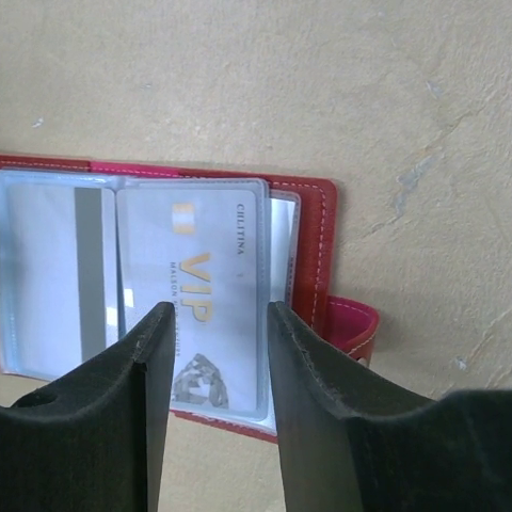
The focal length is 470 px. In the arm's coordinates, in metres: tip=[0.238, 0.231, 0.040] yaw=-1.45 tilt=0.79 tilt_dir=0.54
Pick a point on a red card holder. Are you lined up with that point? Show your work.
Red card holder: at (344, 319)
Where the gripper would land if it went straight down: (244, 294)
Error right in the picture ≈ 0.035 m
Error up in the picture ≈ -0.007 m
Picture right, in the arm's axes = (cos(yaw), sin(yaw)) = (cos(-1.45), sin(-1.45)) = (0.121, -0.993)
Picture up, in the arm's axes = (-sin(yaw), cos(yaw)) = (0.993, 0.121)
Move = error right × picture right + error up × picture up = 0.035 × (0.121, -0.993) + (-0.007) × (0.993, 0.121) = (-0.003, -0.036) m
Target = tip + move = (0.238, 0.231) + (-0.003, -0.036) = (0.235, 0.195) m
Length of the move = √((-0.003)² + (-0.036)²) = 0.036 m
Lined up (within 0.02 m)? 0.036 ≥ 0.02, so no
